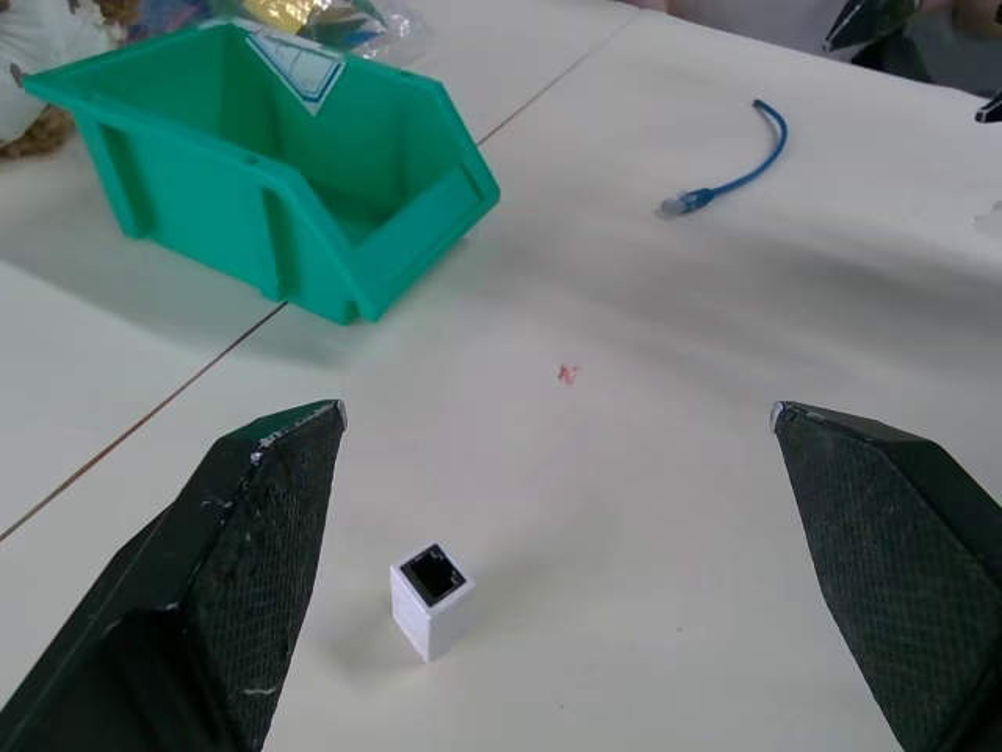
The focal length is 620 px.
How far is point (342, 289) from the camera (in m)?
0.269
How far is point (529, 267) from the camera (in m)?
0.336
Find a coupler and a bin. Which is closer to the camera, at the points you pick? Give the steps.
Coupler: at (431, 599), depth ≈ 17.9 cm
Bin: at (266, 174), depth ≈ 23.4 cm
Depths: 17.9 < 23.4
Closer: coupler
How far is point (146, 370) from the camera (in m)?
0.266
